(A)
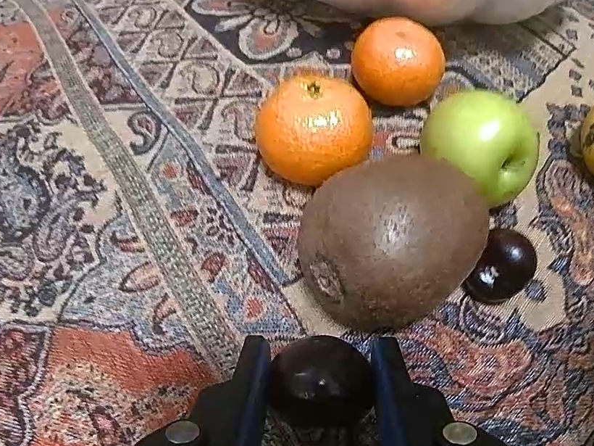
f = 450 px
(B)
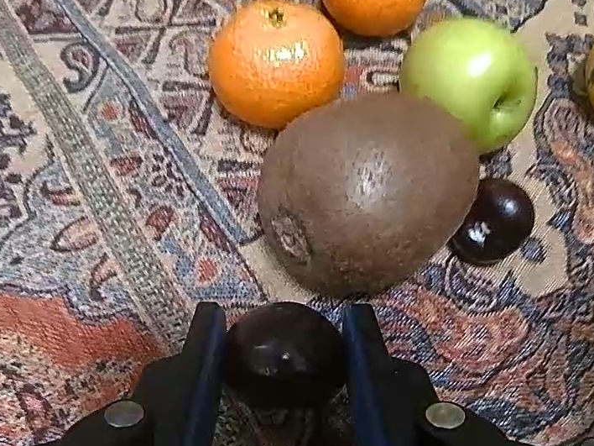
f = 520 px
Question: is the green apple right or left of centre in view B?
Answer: right

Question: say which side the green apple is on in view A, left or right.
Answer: right

